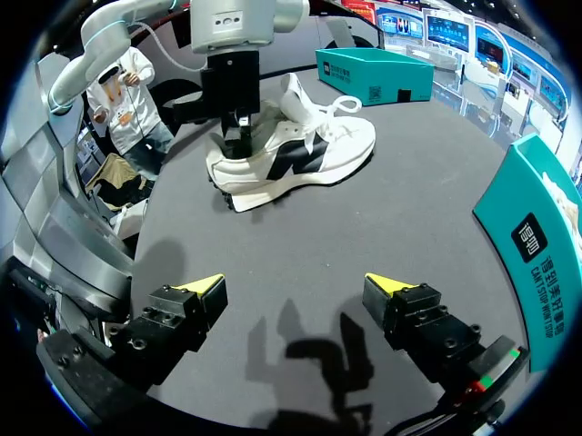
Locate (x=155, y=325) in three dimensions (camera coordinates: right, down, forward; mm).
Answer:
(-55, 46, 50)

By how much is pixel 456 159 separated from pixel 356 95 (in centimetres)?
33.9

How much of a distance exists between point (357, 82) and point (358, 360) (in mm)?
604

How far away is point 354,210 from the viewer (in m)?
0.27

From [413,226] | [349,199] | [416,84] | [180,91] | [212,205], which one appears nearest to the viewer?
[413,226]

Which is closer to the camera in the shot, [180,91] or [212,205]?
[212,205]

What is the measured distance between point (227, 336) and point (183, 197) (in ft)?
0.95

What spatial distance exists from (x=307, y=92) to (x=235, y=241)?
0.58 metres

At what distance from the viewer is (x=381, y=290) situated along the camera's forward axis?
0.09 meters

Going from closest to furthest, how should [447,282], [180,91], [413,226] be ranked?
[447,282]
[413,226]
[180,91]

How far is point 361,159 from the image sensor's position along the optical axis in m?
0.30

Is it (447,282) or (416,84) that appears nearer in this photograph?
(447,282)

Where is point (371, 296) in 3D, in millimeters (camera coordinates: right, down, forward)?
(46, 53, 101)

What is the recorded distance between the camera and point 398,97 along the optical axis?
45.5 centimetres

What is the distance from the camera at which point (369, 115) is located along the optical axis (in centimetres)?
43.3

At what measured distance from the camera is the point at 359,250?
0.23m

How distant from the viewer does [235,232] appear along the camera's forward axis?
0.28 meters

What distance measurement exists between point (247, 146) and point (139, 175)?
1756mm

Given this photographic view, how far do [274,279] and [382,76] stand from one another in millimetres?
550

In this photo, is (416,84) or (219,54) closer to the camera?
(219,54)

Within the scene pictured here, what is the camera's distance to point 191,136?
0.55m

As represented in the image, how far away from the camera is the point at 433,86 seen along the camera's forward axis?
48.2 centimetres

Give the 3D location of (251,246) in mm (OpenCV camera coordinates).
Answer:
(-61, 52, 261)
